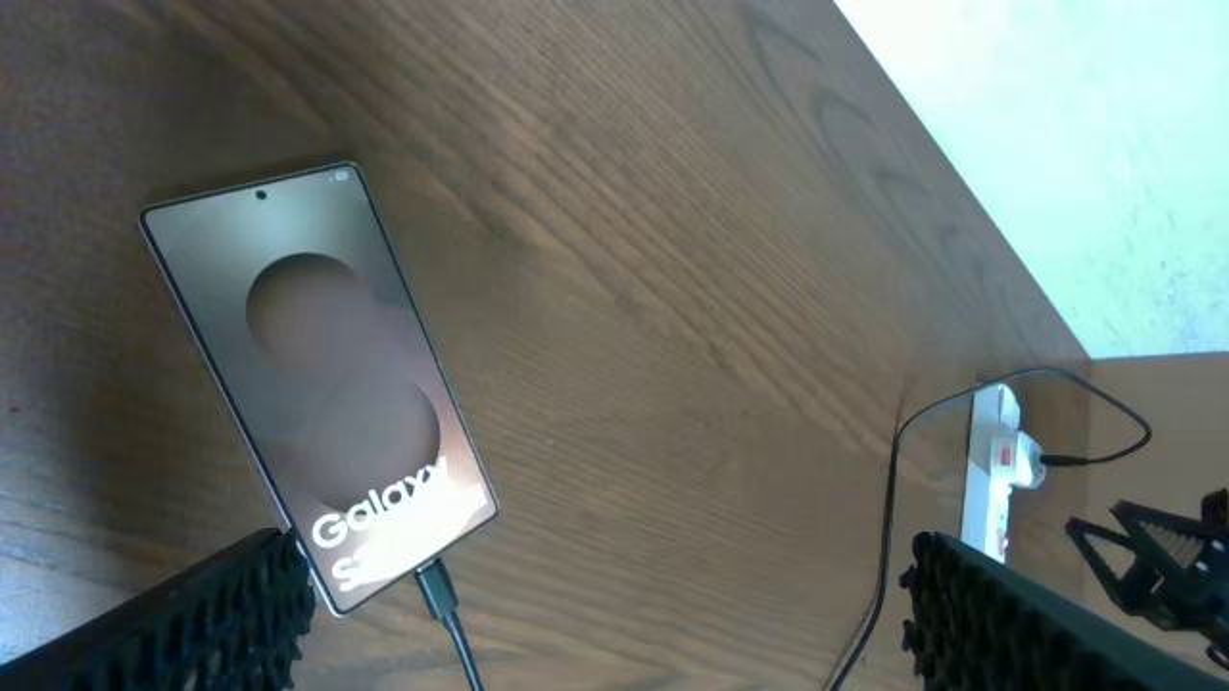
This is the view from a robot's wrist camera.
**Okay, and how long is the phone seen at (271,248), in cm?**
Best guess, 15.9cm.

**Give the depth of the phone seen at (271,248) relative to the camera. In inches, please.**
Around 8.9in.

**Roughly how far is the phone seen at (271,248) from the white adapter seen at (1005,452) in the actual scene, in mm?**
About 654mm.

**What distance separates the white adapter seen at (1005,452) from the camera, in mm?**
614mm from the camera.

